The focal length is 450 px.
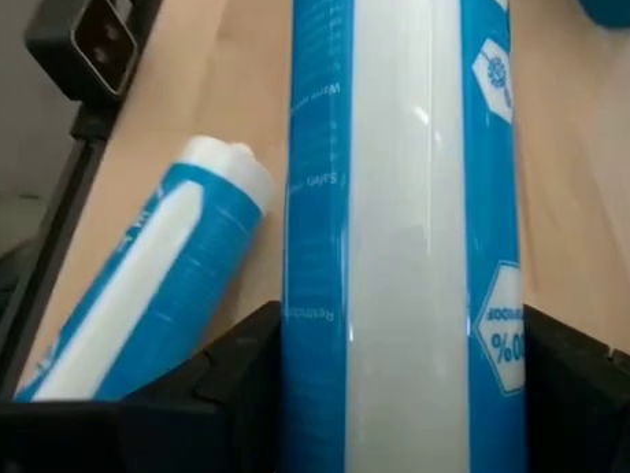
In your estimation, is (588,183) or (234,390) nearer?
(234,390)

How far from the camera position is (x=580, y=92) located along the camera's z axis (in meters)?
0.25

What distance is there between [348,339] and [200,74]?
0.816 feet

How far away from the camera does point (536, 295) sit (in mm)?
201

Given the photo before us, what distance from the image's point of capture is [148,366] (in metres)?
0.16

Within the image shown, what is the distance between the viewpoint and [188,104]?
0.27 m

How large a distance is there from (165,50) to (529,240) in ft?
0.81

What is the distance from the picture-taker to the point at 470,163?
73mm

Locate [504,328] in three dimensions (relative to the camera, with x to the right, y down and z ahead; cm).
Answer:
(3.1, 1.5, 7.2)

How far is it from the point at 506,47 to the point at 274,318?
0.07 meters

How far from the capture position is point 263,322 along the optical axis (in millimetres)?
88

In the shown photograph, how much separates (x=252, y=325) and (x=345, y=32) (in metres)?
0.06

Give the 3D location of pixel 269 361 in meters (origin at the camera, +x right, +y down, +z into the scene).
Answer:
(-0.008, 0.022, 0.081)

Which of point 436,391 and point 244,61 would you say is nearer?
point 436,391

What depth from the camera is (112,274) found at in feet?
0.56

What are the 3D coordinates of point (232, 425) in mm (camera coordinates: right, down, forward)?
(-12, 27, 64)

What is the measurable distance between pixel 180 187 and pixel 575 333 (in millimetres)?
149

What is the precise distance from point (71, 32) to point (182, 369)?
22.0 cm

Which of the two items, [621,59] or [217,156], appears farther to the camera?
[621,59]

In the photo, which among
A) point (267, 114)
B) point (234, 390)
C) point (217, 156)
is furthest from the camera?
point (267, 114)

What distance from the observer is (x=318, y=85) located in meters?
0.08

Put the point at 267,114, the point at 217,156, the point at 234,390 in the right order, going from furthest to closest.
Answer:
1. the point at 267,114
2. the point at 217,156
3. the point at 234,390

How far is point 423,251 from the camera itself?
0.227ft
